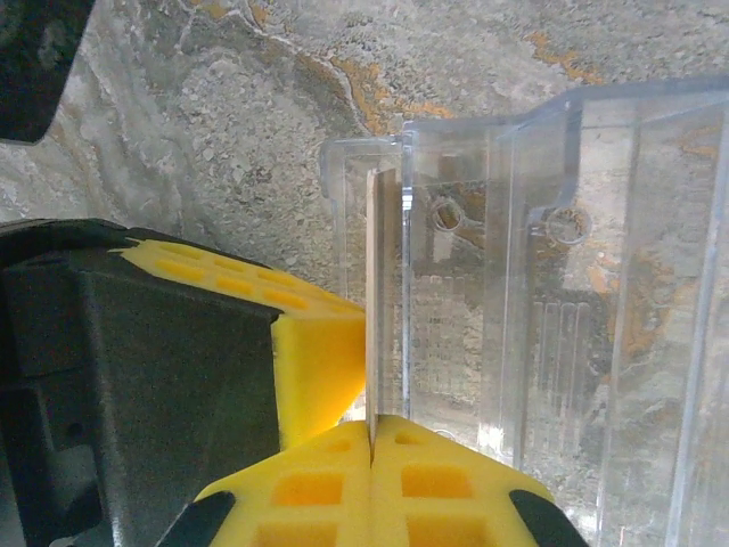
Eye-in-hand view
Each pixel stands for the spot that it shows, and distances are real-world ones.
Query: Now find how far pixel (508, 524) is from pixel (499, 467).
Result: About 0.014 m, straight-line.
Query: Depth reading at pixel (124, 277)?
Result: I'd say 0.077 m.
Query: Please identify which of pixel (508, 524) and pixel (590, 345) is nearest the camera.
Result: Pixel (508, 524), I think.
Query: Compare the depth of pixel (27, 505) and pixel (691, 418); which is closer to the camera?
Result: Closer: pixel (27, 505)
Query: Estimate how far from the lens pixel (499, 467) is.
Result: Roughly 0.070 m from the viewpoint.
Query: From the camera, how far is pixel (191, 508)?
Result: About 0.061 m.
